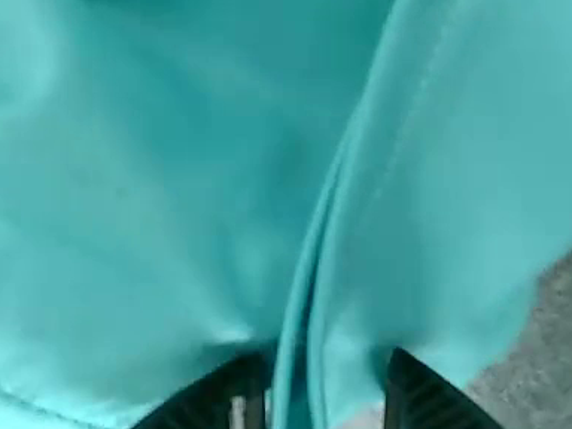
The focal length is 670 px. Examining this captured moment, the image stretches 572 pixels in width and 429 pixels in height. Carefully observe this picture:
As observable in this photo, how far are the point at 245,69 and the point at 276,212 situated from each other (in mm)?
30

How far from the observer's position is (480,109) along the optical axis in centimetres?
14.4

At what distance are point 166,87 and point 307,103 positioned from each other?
0.097 ft

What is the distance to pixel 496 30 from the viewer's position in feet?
0.46

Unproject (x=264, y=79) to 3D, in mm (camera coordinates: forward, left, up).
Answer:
(143, 4, 28)

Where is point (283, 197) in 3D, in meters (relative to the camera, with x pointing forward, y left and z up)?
(0.146, 0.000, 0.004)

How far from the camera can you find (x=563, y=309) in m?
0.18

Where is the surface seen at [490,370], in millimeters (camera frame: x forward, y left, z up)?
(190, -59, -45)

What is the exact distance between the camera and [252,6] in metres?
0.14

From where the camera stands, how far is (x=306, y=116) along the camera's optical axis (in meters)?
0.14

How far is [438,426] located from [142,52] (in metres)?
0.09

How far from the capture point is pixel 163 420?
0.11 metres

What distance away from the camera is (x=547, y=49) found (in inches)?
5.56

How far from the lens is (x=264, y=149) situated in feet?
0.47

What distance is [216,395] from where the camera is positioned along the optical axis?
0.384 feet
